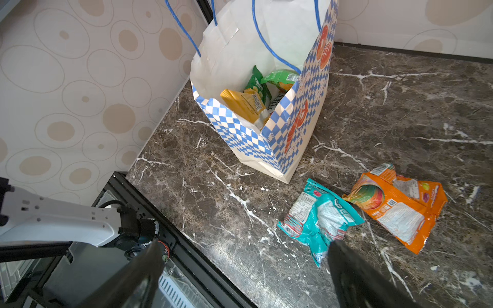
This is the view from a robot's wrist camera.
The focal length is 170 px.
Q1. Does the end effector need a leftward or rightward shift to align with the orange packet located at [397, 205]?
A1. right

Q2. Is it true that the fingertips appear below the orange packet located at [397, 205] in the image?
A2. yes

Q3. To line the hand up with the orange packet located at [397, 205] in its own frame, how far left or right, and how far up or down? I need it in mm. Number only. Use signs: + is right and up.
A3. 279, -136

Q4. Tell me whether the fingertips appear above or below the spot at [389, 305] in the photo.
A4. above

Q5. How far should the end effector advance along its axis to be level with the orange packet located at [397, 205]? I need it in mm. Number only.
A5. 184

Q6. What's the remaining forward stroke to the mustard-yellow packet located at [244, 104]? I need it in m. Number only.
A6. 0.283

